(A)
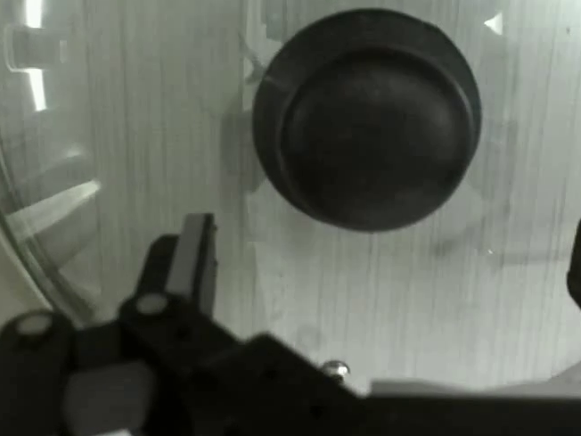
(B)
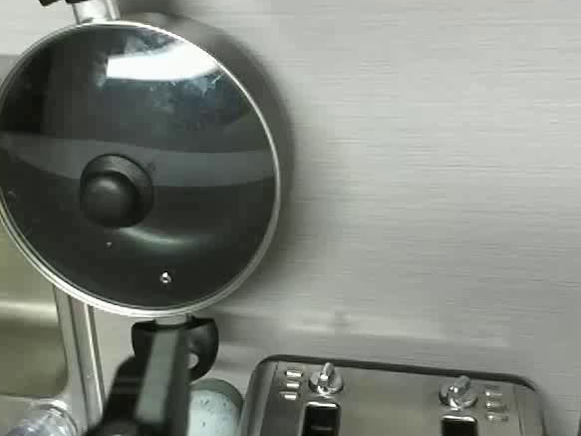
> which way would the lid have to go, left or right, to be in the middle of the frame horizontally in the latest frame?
right
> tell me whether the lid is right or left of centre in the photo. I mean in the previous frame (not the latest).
right
